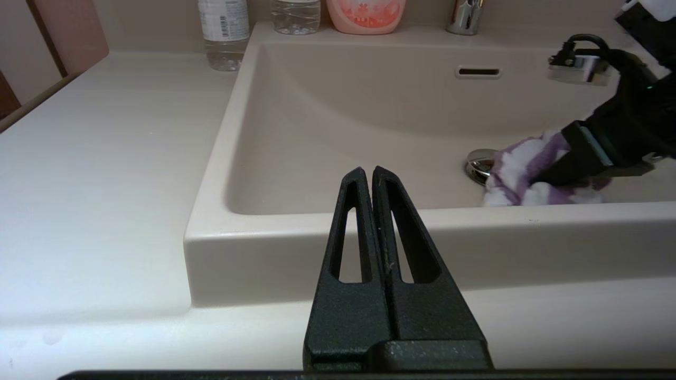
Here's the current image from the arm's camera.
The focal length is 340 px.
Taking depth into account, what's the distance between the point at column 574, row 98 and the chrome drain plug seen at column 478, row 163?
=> 20.1 centimeters
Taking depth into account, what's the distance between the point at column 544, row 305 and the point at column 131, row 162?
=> 33.0 centimeters
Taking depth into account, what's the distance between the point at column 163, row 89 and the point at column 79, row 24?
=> 20.6 centimeters
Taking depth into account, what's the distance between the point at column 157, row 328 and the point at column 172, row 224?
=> 8.2 centimeters
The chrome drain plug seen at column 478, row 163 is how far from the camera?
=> 42.0 centimeters
